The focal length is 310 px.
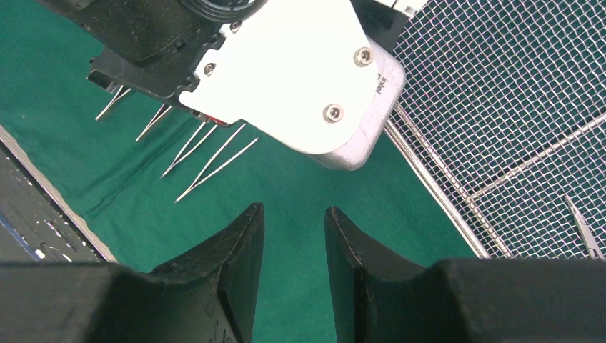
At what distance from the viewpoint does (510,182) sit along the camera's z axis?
9.07 inches

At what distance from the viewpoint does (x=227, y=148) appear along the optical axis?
0.875ft

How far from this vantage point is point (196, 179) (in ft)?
0.899

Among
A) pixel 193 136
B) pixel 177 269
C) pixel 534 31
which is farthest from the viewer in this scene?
pixel 193 136

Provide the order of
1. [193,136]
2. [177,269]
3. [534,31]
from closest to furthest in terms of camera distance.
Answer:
1. [177,269]
2. [534,31]
3. [193,136]

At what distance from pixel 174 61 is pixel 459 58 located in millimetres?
196

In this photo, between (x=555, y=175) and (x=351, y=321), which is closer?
(x=351, y=321)

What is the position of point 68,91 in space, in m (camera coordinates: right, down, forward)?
(-0.213, -0.077, 0.281)

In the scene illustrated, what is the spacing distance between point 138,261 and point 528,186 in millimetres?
351

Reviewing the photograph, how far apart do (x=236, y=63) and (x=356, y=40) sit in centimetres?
4.7

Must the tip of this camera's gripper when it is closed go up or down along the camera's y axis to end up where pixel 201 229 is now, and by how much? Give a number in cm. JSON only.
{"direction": "down", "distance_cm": 3.2}

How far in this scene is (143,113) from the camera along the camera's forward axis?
0.895 feet

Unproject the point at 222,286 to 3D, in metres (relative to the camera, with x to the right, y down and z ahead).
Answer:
(-0.017, 0.025, 0.068)

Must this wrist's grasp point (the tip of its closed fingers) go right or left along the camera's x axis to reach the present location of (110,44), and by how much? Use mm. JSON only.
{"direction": "left", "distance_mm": 70}

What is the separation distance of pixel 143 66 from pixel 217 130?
5.30 inches

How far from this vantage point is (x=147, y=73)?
0.428ft

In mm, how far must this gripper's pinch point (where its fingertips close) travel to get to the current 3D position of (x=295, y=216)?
120

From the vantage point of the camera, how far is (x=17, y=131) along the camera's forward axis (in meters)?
0.299

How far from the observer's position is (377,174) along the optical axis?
0.248 metres

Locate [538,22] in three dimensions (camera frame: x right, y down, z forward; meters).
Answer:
(0.163, -0.104, 0.208)

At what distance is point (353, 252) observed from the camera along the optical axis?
0.087 meters

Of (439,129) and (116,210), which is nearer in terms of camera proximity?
(439,129)

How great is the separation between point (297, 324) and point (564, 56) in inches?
11.74

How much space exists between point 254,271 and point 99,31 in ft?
0.342

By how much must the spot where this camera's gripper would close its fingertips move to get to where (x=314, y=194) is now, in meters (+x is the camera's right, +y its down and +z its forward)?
(0.016, -0.002, 0.112)

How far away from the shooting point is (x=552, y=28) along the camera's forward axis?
0.206m
